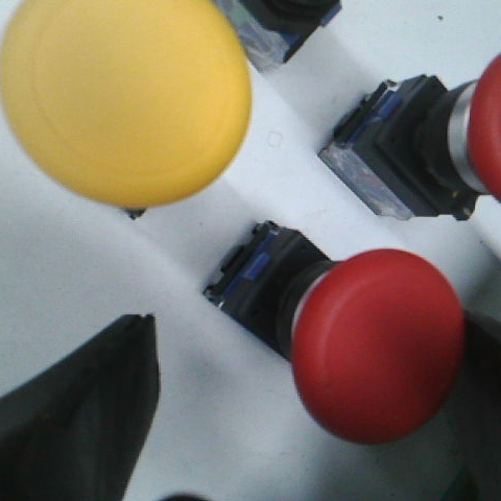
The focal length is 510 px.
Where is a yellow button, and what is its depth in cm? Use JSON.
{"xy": [126, 93], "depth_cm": 7.9}
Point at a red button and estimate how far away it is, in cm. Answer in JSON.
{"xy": [379, 338], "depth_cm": 10.0}
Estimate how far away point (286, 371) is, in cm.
17.6
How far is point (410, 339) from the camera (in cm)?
10.3
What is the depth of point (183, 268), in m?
0.161
